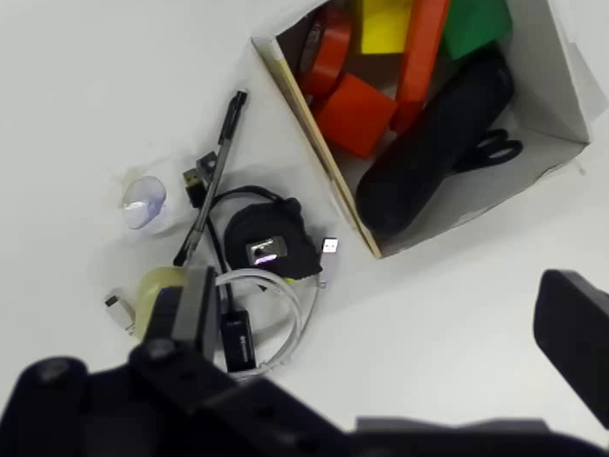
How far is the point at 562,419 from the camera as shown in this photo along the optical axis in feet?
2.08

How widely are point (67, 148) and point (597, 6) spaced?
449 millimetres

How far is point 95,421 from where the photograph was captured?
0.10 metres

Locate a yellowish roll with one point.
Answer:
(158, 282)

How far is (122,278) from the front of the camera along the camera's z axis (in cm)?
50.2

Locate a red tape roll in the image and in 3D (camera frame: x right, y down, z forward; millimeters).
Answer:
[328, 49], at (16, -124, 409)

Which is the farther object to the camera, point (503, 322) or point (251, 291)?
point (503, 322)

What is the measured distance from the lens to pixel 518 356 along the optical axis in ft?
1.98

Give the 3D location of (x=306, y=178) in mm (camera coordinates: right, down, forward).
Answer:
(1, -43, 505)

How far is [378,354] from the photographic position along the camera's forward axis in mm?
573

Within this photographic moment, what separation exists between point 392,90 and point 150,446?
0.42 metres

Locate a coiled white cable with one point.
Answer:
(298,312)

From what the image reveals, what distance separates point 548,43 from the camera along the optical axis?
16.67 inches

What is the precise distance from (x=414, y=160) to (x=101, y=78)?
0.25m

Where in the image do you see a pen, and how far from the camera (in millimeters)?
[223, 153], 475 millimeters

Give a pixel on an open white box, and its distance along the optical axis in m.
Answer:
(554, 79), 0.439 m

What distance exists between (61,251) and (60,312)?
5.7 centimetres

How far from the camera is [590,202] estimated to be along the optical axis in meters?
0.56

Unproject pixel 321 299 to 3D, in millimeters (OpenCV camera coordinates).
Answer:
(15, 65, 544)

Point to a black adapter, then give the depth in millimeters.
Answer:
[238,342], 522 millimeters

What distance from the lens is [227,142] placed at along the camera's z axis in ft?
1.55

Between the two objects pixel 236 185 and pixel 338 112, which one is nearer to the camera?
pixel 338 112

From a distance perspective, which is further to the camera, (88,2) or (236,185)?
(236,185)
